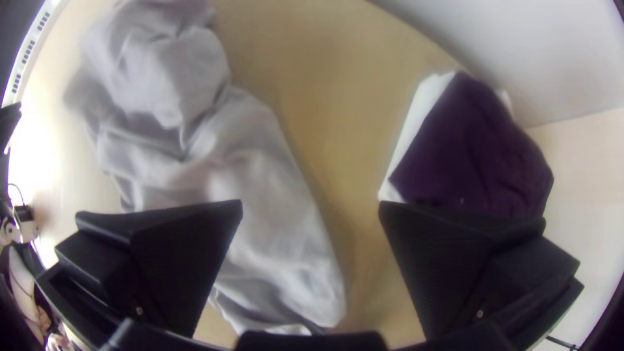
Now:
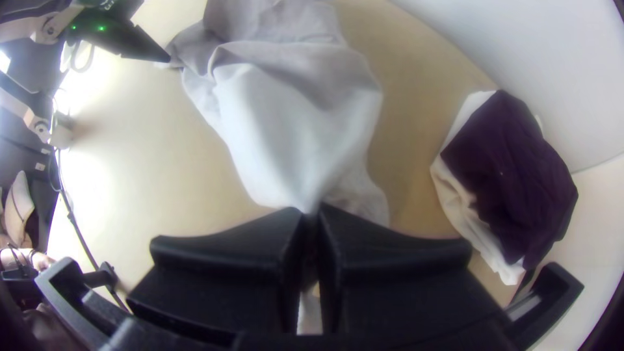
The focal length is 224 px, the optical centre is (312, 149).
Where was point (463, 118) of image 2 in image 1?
[414, 125]
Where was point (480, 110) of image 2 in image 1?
[434, 111]
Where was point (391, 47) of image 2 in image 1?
[313, 42]
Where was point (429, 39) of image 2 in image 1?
[363, 18]
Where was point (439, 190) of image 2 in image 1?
hidden
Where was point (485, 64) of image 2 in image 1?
[436, 22]
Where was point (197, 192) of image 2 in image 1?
hidden
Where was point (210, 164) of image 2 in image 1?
hidden
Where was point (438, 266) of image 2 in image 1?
on the gripper
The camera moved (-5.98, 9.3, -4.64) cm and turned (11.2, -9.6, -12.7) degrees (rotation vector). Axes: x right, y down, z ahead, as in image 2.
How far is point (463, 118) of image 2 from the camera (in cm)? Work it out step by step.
Match in image 1: (414, 125)
Lens distortion: too large to triangulate
Estimated depth ≈ 27.7 cm
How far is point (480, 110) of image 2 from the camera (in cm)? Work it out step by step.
Match in image 1: (434, 111)
Lens distortion: too large to triangulate
Estimated depth ≈ 25.7 cm
